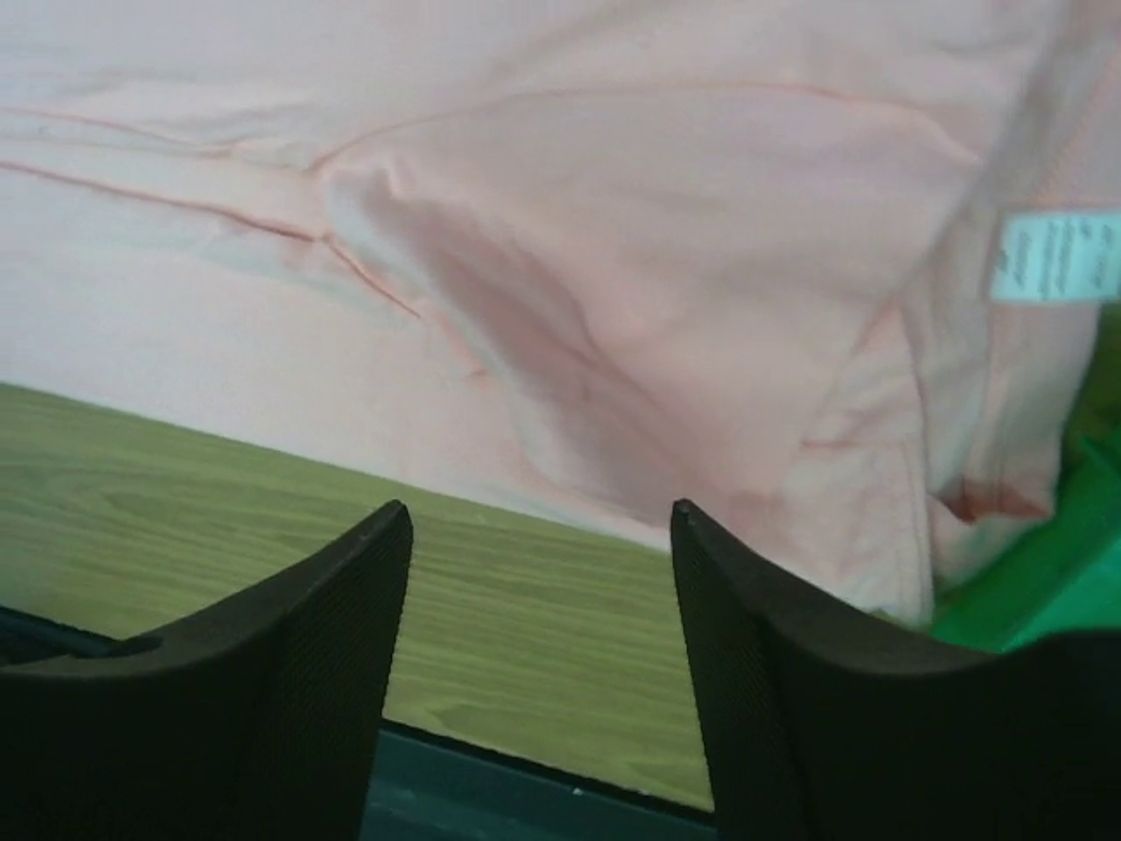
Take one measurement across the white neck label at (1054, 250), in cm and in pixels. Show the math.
True size ≈ 2.6 cm
Opposite edges: (1054, 213), (1056, 302)
Apparent size = sqrt((1056 - 1054)^2 + (302 - 213)^2) = 89 px
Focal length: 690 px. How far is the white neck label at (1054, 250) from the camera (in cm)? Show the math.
Depth = focal length * true size / apparent size = 690 * 2.6 / 89 = 20.2 cm
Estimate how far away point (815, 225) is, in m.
0.219
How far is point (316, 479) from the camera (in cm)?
32.7
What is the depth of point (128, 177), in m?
0.290
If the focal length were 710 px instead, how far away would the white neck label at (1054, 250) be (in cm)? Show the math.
Depth = focal length * true size / apparent size = 710 * 2.6 / 89 = 20.7 cm
